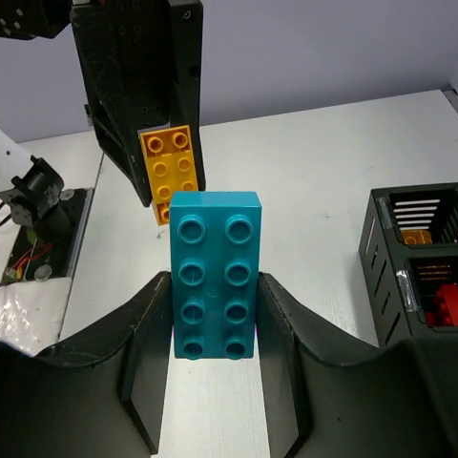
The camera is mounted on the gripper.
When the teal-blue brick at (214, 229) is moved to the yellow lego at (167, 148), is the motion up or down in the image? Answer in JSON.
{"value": "up"}
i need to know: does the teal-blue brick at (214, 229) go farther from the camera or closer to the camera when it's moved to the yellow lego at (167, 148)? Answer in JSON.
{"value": "farther"}
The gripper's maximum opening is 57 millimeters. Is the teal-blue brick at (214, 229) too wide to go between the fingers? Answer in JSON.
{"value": false}
